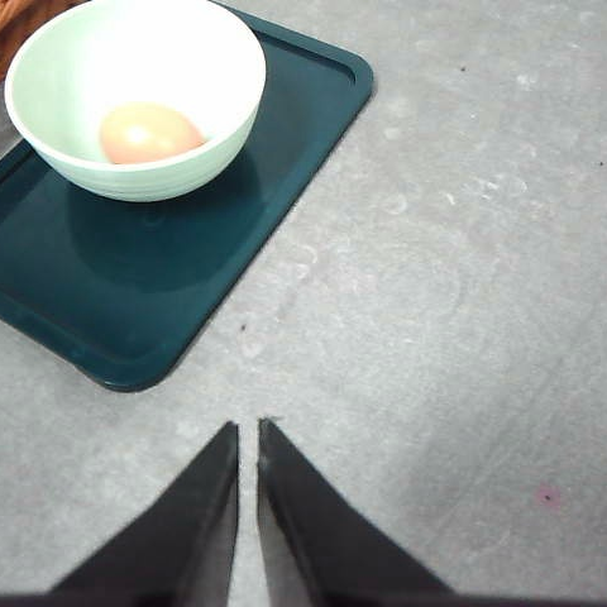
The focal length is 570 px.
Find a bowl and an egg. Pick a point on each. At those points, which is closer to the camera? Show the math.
Bowl: at (187, 56), depth ~ 33.2 cm
Egg: at (142, 132), depth ~ 30.1 cm
Depths: 30.1 < 33.2
Closer to the camera: egg
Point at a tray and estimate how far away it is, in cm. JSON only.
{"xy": [114, 283], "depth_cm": 30.2}
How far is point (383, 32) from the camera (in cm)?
40.1
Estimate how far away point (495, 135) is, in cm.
35.3
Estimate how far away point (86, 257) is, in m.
0.310
